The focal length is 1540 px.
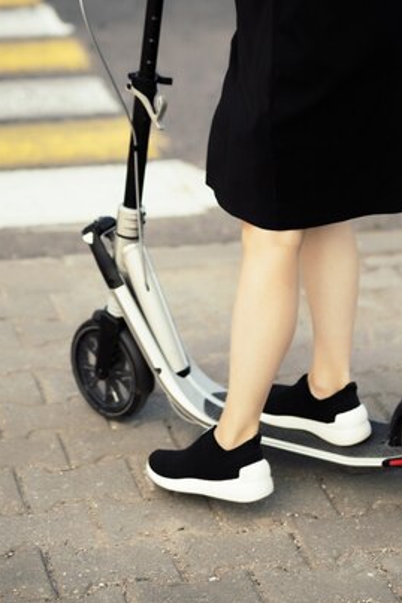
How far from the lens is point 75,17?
27.1ft

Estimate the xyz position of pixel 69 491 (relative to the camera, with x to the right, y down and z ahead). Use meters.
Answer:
(-0.33, 0.47, 3.84)

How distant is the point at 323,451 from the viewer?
3858 mm

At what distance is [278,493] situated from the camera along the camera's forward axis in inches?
151

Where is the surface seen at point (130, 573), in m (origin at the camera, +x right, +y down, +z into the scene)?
(-0.16, 0.61, 3.47)

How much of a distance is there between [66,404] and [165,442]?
353 millimetres

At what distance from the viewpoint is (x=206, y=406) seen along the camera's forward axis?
13.0 feet

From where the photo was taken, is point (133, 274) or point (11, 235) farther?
point (11, 235)

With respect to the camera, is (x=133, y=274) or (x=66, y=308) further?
(x=66, y=308)

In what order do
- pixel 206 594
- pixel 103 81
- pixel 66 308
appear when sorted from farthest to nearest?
pixel 103 81 → pixel 66 308 → pixel 206 594

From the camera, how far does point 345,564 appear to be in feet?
11.5

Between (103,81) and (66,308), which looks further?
(103,81)

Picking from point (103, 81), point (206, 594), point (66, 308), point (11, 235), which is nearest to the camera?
point (206, 594)

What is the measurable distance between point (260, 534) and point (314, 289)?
0.63 meters

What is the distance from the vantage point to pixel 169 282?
17.1ft

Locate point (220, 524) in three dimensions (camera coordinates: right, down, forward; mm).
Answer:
(47, 535, 3700)

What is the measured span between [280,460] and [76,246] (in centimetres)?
195

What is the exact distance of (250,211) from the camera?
3.52m

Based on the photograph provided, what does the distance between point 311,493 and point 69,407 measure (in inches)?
31.7

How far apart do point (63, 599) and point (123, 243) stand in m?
1.02

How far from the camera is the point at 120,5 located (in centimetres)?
841

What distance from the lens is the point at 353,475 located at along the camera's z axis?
3.93 m

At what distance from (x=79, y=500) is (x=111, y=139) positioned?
321cm
